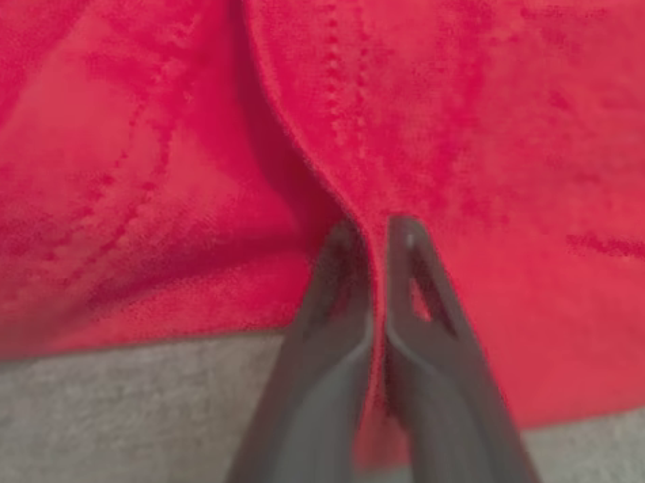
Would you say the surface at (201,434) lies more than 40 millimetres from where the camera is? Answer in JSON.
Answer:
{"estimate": true}
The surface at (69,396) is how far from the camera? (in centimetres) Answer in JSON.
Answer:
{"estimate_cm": 9.4}
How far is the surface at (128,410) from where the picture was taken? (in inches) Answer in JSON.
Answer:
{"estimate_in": 3.7}
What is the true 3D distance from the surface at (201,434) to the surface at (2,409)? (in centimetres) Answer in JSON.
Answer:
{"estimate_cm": 2.6}
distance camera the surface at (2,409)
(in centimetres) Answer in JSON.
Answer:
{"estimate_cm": 9.2}
